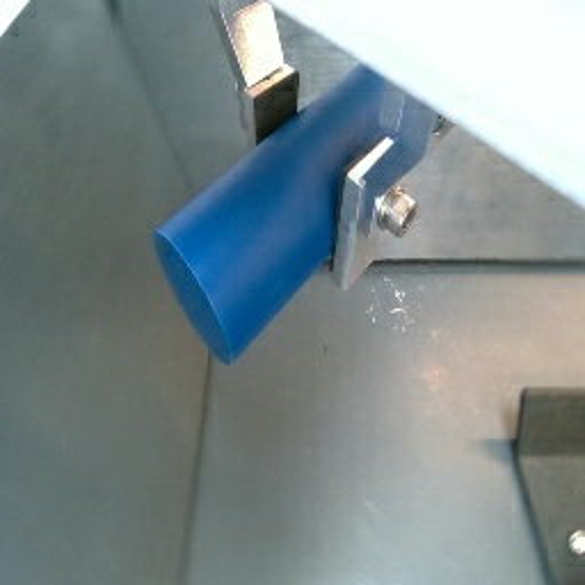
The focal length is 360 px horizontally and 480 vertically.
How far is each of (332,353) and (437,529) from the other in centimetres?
12.8

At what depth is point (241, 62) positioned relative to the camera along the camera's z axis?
5.26 inches

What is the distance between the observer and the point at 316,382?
307 millimetres

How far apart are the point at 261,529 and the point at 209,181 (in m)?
0.239

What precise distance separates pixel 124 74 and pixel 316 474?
0.306 meters

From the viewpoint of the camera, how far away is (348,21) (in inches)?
2.66

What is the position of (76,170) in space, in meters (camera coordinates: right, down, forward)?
(-0.151, -0.067, 0.255)

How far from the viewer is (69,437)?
0.207m

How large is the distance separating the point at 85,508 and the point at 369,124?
0.215 meters

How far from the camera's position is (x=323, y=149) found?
0.442 ft

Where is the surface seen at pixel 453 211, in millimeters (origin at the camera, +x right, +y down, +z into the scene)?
(167, -62, 353)

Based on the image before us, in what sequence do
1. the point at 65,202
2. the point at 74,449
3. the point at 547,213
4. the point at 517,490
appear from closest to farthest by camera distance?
1. the point at 74,449
2. the point at 65,202
3. the point at 517,490
4. the point at 547,213

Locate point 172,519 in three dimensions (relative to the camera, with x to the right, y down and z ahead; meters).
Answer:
(-0.078, 0.116, 0.244)

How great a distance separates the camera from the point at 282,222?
0.123 metres

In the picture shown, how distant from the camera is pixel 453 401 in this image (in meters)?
0.300

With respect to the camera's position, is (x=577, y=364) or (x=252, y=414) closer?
(x=252, y=414)

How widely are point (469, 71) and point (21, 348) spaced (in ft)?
0.765

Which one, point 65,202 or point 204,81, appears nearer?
point 65,202

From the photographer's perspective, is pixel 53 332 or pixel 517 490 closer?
pixel 53 332

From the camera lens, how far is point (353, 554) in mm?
248

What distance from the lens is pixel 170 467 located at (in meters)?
0.253

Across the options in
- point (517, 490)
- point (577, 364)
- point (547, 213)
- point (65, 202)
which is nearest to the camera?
point (65, 202)

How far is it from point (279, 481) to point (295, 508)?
0.062 feet
